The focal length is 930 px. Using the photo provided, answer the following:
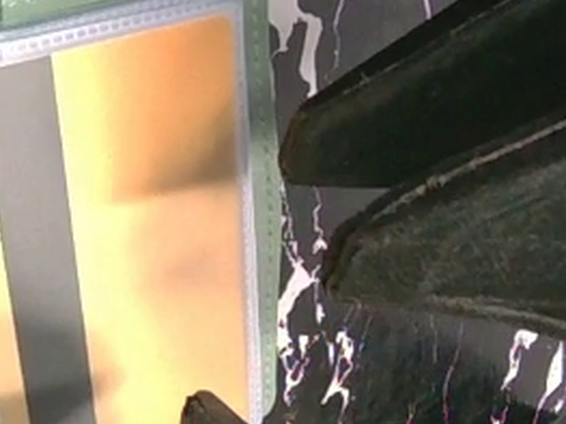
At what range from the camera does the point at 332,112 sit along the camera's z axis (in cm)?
14.9

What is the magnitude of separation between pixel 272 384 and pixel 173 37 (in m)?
0.091

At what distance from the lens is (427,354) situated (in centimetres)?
28.8

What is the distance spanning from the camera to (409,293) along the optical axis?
0.443 feet

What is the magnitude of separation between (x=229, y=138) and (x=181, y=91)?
0.015 meters

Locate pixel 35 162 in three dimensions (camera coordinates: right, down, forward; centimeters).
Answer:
(-3.6, -0.7, 13.2)

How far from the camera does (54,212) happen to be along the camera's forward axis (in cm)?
13.7

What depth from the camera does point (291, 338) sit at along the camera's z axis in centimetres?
22.8

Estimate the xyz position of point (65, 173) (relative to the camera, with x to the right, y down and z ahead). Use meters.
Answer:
(-0.032, -0.006, 0.137)

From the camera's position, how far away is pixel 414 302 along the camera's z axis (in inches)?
5.38

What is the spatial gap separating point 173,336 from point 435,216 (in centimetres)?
5.6

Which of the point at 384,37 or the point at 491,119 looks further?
the point at 384,37

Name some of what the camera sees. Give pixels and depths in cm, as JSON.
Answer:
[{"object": "orange-gold credit card", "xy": [130, 244], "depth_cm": 15.0}]

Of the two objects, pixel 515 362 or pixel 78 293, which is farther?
pixel 515 362

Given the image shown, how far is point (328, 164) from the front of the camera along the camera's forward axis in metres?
0.154

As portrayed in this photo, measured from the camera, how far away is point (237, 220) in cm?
17.0

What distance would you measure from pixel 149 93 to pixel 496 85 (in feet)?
0.171

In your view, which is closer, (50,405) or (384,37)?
(50,405)
